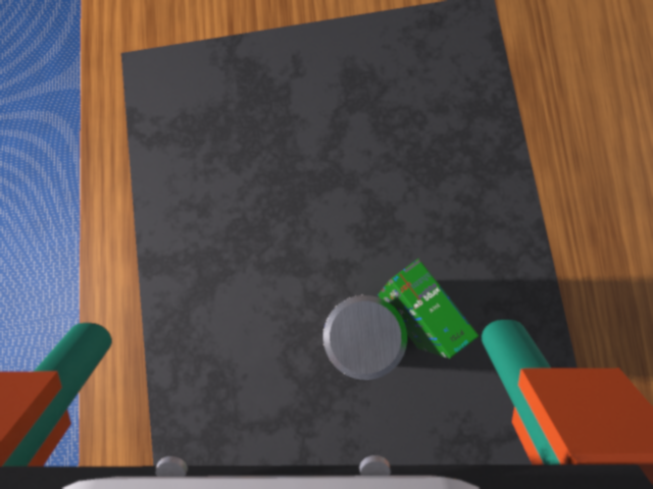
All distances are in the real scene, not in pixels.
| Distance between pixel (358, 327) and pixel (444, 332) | 0.053 m |
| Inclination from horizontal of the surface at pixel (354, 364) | 0° |
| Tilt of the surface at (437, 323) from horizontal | 0° |
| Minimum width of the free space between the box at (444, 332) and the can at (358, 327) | 0.006 m |
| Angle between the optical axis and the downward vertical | 10° |
